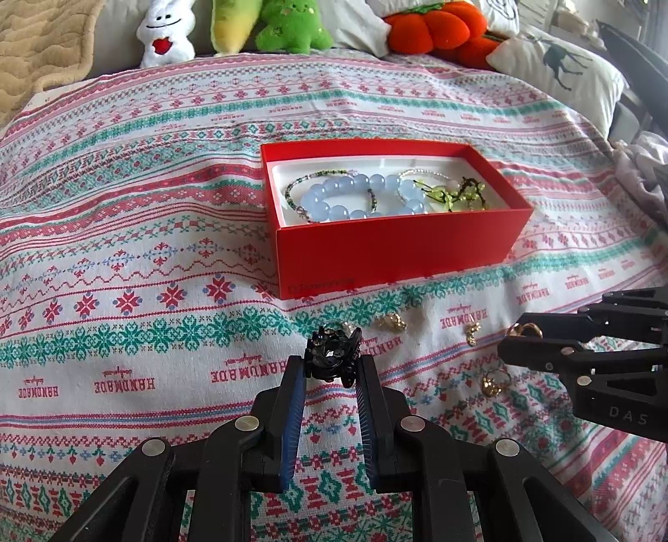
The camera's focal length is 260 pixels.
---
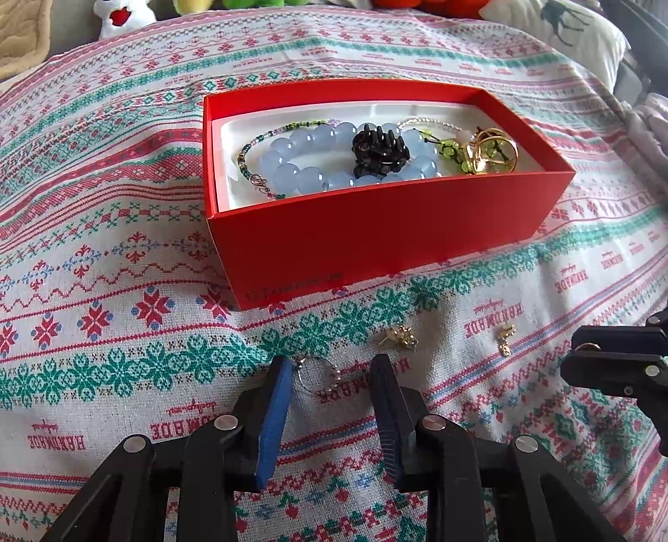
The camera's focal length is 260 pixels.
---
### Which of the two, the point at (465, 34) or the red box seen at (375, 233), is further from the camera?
the point at (465, 34)

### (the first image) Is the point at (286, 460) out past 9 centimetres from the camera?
no

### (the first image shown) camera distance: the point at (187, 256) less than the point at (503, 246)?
yes

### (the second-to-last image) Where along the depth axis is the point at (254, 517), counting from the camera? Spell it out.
ten centimetres

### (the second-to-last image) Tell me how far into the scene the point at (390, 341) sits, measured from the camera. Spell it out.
eighteen centimetres

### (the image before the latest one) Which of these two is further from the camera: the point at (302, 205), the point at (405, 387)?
the point at (302, 205)

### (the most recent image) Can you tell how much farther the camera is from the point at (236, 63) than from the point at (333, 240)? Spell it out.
fourteen centimetres

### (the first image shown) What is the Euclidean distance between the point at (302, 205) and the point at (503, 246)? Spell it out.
fifteen centimetres

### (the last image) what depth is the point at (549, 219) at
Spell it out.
eighteen centimetres

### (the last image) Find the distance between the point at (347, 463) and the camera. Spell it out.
ten centimetres

